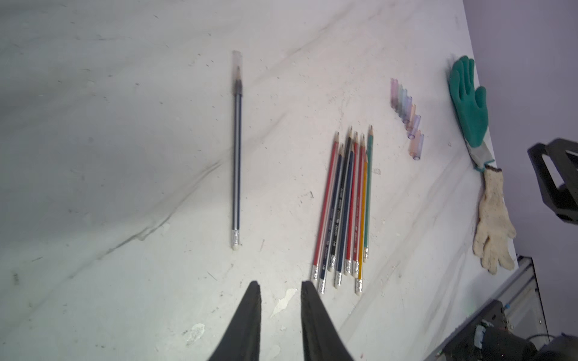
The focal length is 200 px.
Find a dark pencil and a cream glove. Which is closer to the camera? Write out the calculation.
Dark pencil: at (340, 157), depth: about 28.0 cm
Cream glove: at (496, 229), depth: about 43.8 cm
Comparison: 28.0 < 43.8
Closer: dark pencil
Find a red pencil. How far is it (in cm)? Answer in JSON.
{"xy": [336, 139], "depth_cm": 28.3}
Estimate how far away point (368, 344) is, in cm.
27.0
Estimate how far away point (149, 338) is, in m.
0.172
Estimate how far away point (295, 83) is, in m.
0.265
